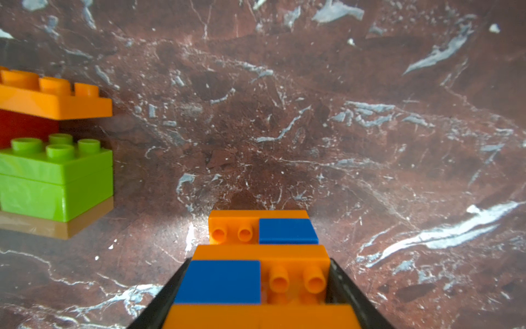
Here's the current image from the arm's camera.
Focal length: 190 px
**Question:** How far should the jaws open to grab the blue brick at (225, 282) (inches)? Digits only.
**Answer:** 0.7

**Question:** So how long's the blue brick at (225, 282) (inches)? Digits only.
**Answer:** 1.3

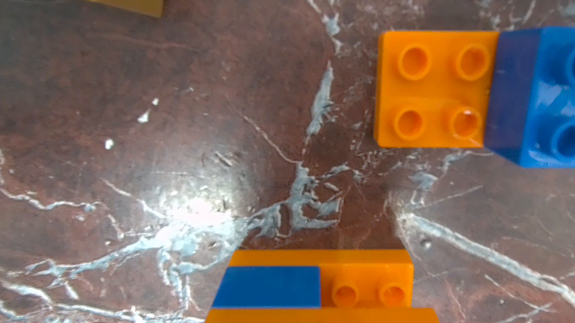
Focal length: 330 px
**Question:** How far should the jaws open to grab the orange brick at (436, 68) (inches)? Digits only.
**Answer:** 1.3

